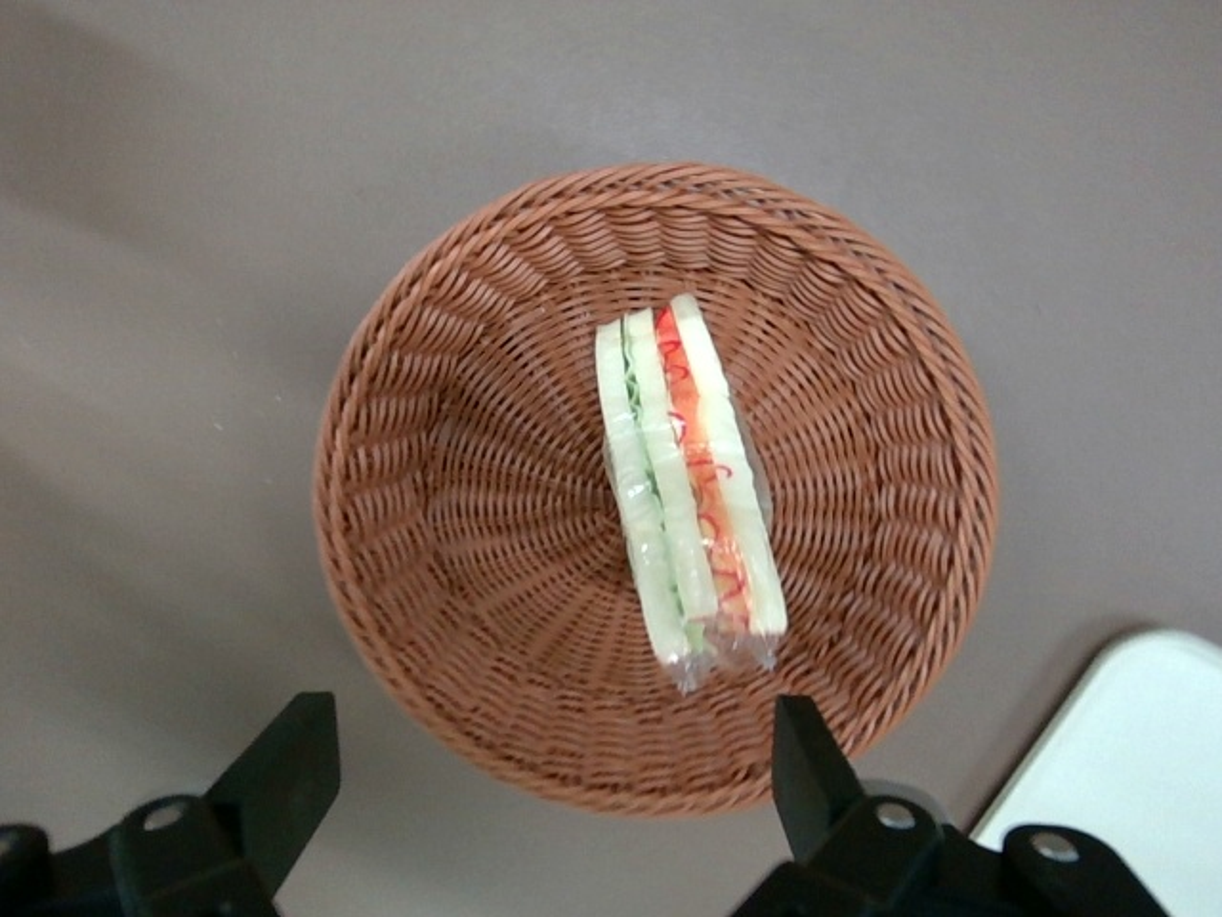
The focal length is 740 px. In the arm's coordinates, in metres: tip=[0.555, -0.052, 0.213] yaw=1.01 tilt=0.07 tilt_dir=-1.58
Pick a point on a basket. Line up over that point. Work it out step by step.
Basket: at (461, 537)
Spot straight below the gripper: (611, 497)
Gap right in the picture ≈ -0.075 m
Gap up in the picture ≈ -0.023 m
Picture right, in the arm's axes = (cos(yaw), sin(yaw)) = (cos(1.01), sin(1.01)) = (0.532, 0.847)
Picture up, in the arm's axes = (-sin(yaw), cos(yaw)) = (-0.847, 0.532)
Move = gap right × picture right + gap up × picture up = -0.075 × (0.532, 0.847) + (-0.023) × (-0.847, 0.532) = (-0.020, -0.076) m
New position = tip + move = (0.555, -0.052) + (-0.020, -0.076) = (0.535, -0.128) m
Distance to move = √((-0.020)² + (-0.076)²) = 0.079 m
Already lined up (within 0.02 m)? 0.079 ≥ 0.02, so no
